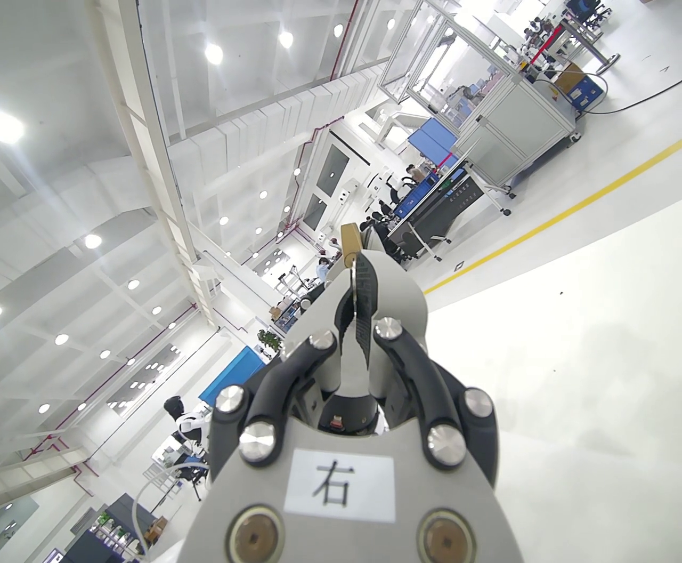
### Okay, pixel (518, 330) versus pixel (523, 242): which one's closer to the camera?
Pixel (518, 330)

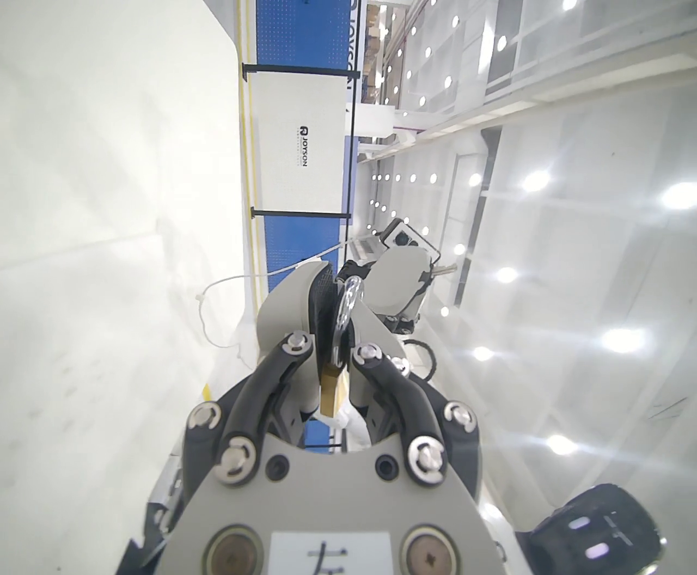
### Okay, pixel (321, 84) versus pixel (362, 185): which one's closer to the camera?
Pixel (321, 84)

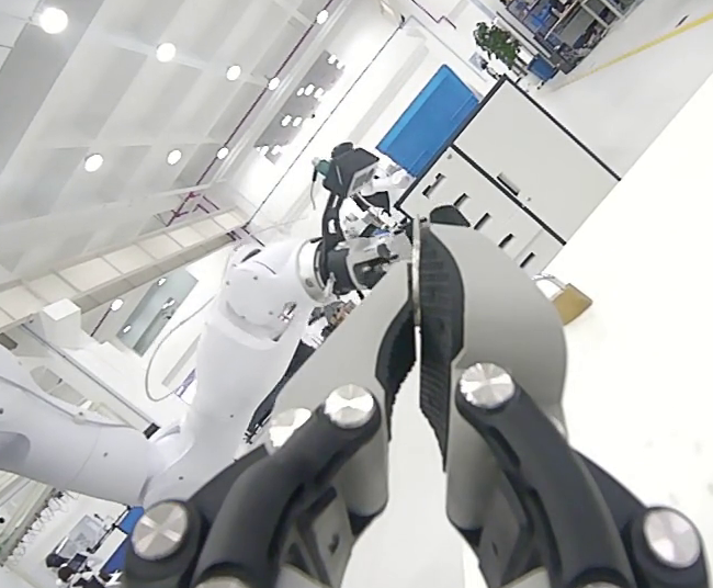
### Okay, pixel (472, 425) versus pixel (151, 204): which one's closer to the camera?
Pixel (472, 425)

